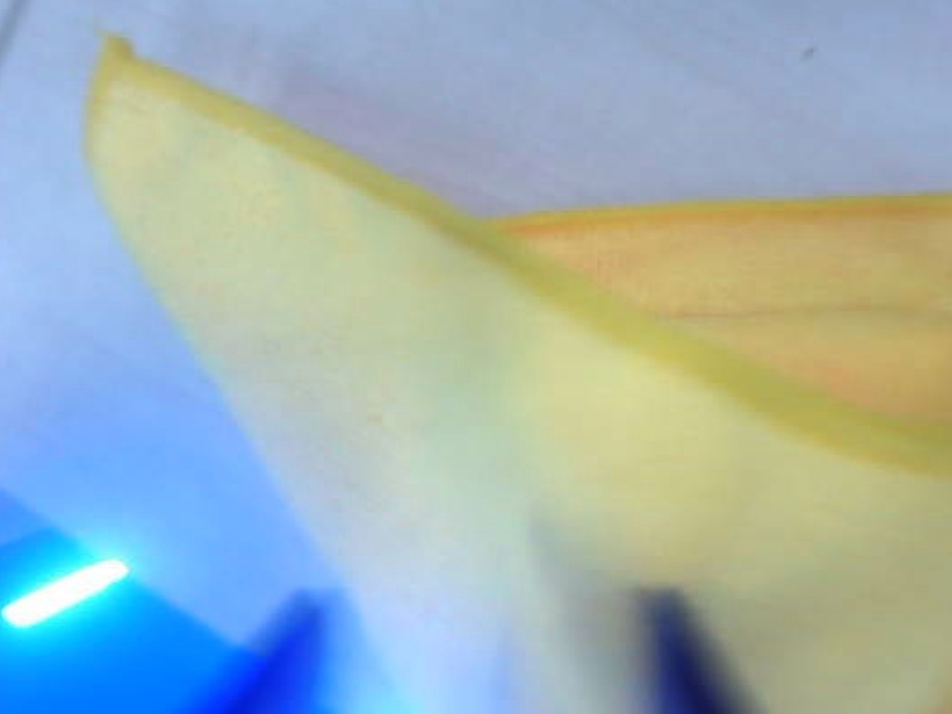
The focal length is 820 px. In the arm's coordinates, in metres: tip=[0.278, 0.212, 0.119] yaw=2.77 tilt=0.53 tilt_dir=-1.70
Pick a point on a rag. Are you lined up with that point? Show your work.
Rag: at (573, 445)
Where the gripper would land: (582, 434)
Offset right in the picture ~ -0.002 m
Offset up in the picture ~ -0.003 m
Picture right, in the arm's axes = (cos(yaw), sin(yaw)) = (cos(2.77), sin(2.77)) = (-0.932, 0.363)
Picture up, in the arm's axes = (-sin(yaw), cos(yaw)) = (-0.363, -0.932)
Move = offset right * picture right + offset up * picture up = -0.002 * (-0.932, 0.363) + (-0.003) * (-0.363, -0.932) = (0.003, 0.002) m
Target = tip + move = (0.278, 0.212) + (0.003, 0.002) = (0.281, 0.214) m
Distance to move = sqrt(0.003**2 + 0.002**2) = 0.004 m
Lined up (within 0.02 m)? 0.004 < 0.02, so yes
